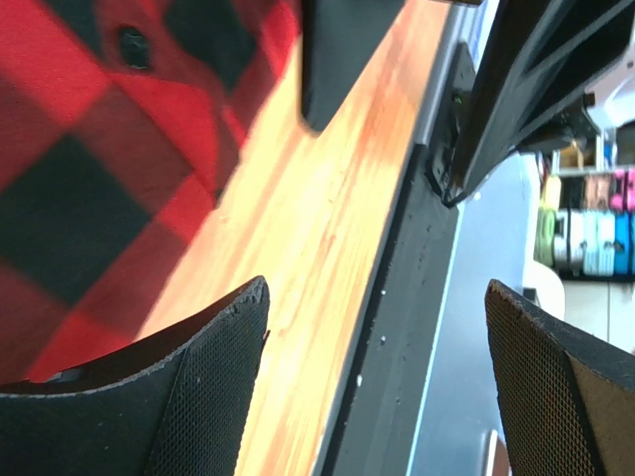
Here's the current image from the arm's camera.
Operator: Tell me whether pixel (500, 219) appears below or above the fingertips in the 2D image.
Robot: above
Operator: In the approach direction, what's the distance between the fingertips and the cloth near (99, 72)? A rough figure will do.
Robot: 0.06 m
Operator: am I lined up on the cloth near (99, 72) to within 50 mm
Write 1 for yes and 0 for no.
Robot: 0
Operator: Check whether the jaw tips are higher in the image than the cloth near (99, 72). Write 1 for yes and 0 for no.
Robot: 0
